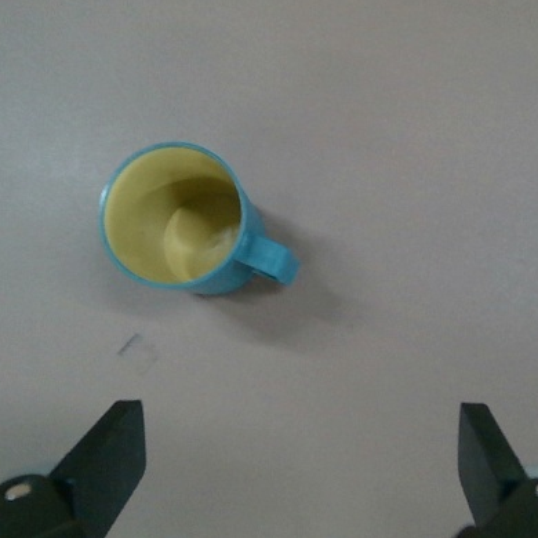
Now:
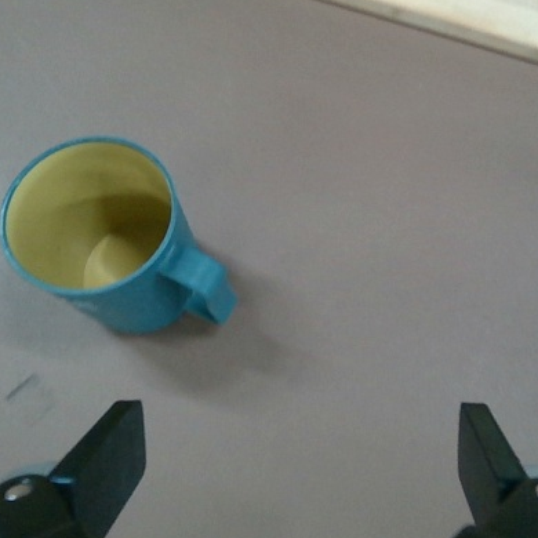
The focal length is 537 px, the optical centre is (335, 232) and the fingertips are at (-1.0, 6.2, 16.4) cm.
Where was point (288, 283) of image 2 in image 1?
[341, 240]
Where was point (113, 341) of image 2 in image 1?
[198, 302]
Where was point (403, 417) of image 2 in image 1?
[449, 353]
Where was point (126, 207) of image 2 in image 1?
[192, 187]
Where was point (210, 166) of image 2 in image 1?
[260, 132]
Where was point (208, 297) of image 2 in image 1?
[278, 275]
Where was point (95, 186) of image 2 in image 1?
[166, 177]
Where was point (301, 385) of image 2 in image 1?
[358, 331]
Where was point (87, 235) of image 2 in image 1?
[163, 212]
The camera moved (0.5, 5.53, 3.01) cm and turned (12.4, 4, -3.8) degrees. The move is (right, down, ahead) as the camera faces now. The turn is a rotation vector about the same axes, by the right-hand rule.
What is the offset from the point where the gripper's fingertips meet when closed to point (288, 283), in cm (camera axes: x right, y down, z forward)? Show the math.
Same point in image 1: (341, 240)
Lens distortion: small
Corrected for the turn = (341, 240) rotated by (-12.4, -4, 3.8) degrees = (298, 358)
Shift in y = 358 - 283 = 75 px
Pixels from centre = 358 - 232 = 126 px
Depth = (focal length * move down - pixels from centre * move ahead) / shift = (537 * 5.53 - 126 * 3.01) / 75 = (2969.61 - 379.26) / 75 = 2590.35 / 75 = 34.5 cm
Right of the camera = (x - centre x) * depth / focal length = (288 - 335) * 34.5 / 537 = -3.0 cm
Down from the camera = (y - centre y) * depth / focal length = (283 - 232) * 34.5 / 537 = 3.3 cm
From the fingertips = (right, down, depth) - fingertips = (-3.0, 3.3, 34.5) - (-1.0, 6.2, 16.4) = (-2.0, -2.9, 18.1) cm
Between the fingers? no
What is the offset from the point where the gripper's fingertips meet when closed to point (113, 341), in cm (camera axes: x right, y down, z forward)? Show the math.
Same point in image 1: (198, 302)
Lens distortion: small
Corrected for the turn = (198, 302) rotated by (-12.4, -4, 3.8) degrees = (140, 417)
Shift in y = 417 - 341 = 76 px
Pixels from centre = 417 - 232 = 185 px
Depth = (focal length * move down - pixels from centre * move ahead) / shift = (537 * 5.53 - 185 * 3.01) / 76 = (2969.61 - 556.85) / 76 = 2412.76 / 76 = 31.7 cm
Right of the camera = (x - centre x) * depth / focal length = (113 - 335) * 31.7 / 537 = -13.1 cm
Down from the camera = (y - centre y) * depth / focal length = (341 - 232) * 31.7 / 537 = 6.4 cm
From the fingertips = (right, down, depth) - fingertips = (-13.1, 6.4, 31.7) - (-1.0, 6.2, 16.4) = (-12.1, 0.2, 15.3) cm
Between the fingers? no
